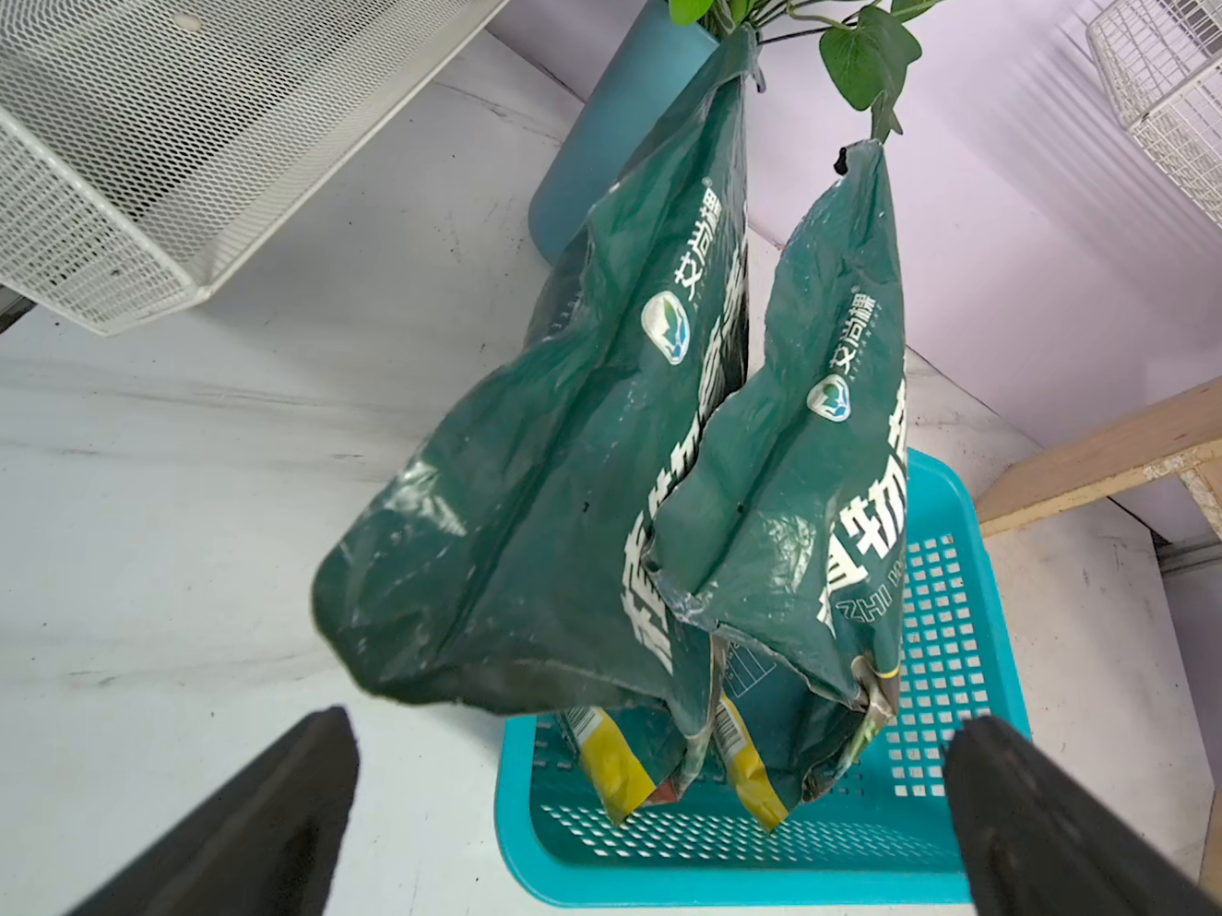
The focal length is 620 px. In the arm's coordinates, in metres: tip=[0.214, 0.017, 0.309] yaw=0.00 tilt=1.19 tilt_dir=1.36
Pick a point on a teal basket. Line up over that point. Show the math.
Teal basket: at (863, 849)
Going straight down, the gripper lands at: (383, 868)
Offset right in the image ≈ 0.235 m
Offset up in the image ≈ 0.011 m
Image right, in the arm's axes = (cos(yaw), sin(yaw)) = (cos(0.00), sin(0.00)) = (1.000, 0.000)
Image up, in the arm's axes = (-sin(yaw), cos(yaw)) = (0.000, 1.000)
Move = offset right × image right + offset up × image up = 0.235 × (1.000, 0.000) + 0.011 × (0.000, 1.000) = (0.235, 0.011) m
Target = tip + move = (0.214, 0.017) + (0.235, 0.011) = (0.449, 0.028) m
Distance to move = √(0.235² + 0.011²) = 0.235 m
Lined up before moving (within 0.02 m)? 0.235 ≥ 0.02, so no
